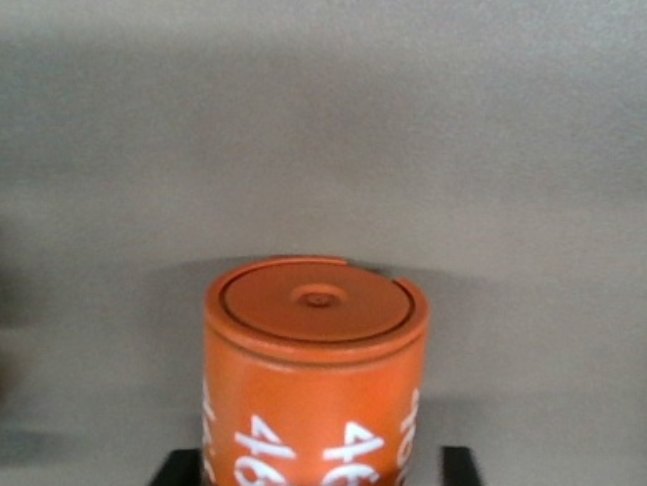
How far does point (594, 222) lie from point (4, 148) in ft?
0.44

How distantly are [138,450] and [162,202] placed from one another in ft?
0.22

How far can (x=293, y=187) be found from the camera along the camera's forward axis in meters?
0.14

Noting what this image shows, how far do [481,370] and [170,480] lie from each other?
0.258 feet

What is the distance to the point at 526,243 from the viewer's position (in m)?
0.15

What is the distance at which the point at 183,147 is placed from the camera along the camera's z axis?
0.14 m

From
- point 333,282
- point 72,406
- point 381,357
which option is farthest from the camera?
point 72,406

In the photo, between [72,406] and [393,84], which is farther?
[72,406]

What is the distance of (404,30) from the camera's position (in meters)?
0.13

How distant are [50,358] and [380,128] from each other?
97 mm

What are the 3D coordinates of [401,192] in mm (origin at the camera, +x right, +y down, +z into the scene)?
(18, -12, 146)

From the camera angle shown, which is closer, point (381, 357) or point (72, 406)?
point (381, 357)

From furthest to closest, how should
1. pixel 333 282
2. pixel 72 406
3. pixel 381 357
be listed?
pixel 72 406 → pixel 333 282 → pixel 381 357

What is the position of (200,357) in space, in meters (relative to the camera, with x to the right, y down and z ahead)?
(-0.030, 0.028, 0.160)

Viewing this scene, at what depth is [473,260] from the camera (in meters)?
0.15

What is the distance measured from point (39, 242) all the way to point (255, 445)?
7.0cm

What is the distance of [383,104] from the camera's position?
0.14m

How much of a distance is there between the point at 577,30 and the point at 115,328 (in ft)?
0.41

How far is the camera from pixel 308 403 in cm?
11.5

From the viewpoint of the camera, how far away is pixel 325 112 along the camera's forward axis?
13.9 centimetres

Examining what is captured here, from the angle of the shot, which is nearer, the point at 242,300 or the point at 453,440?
the point at 242,300

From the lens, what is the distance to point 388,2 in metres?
0.13

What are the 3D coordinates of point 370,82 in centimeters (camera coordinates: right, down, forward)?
(1.0, -3.4, 13.7)
